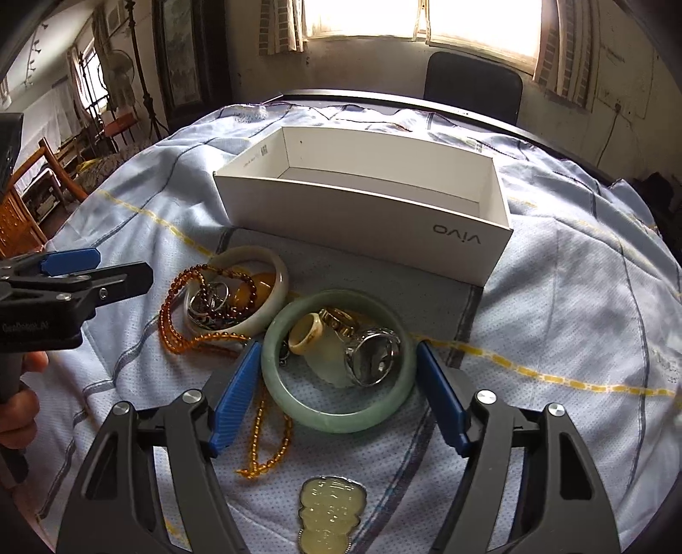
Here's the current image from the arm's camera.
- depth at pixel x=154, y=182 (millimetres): 252
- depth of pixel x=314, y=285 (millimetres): 150
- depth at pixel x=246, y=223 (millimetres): 179
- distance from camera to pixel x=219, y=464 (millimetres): 89
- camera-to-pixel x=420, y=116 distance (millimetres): 361
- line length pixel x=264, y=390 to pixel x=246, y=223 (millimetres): 119
